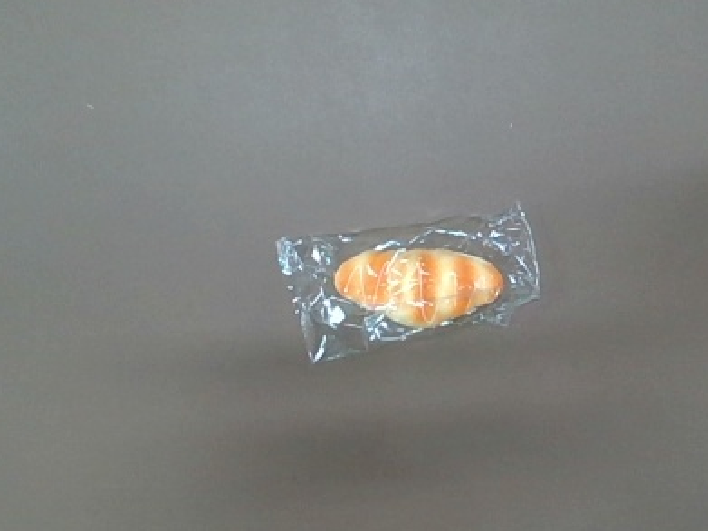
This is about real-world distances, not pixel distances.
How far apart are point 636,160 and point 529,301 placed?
0.452ft

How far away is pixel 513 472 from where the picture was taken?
57.2cm

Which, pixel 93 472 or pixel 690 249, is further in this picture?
pixel 93 472

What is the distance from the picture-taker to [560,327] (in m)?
0.56

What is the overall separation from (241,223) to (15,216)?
180 millimetres

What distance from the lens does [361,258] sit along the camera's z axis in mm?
548

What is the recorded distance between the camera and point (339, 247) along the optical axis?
0.56 m

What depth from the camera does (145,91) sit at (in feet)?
1.83

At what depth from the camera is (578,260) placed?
55.5cm

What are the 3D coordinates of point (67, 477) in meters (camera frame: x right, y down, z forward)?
(-0.240, 0.179, 0.590)

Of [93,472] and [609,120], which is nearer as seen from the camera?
[609,120]

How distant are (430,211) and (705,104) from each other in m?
0.23

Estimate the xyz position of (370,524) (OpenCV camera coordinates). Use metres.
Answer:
(0.014, 0.220, 0.581)

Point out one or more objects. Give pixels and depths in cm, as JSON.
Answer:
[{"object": "wrapped bun", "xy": [419, 281], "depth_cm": 53.6}]

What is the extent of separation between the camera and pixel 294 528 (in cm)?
58.4

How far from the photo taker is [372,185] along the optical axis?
0.56m

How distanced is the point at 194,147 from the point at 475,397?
29.9 centimetres
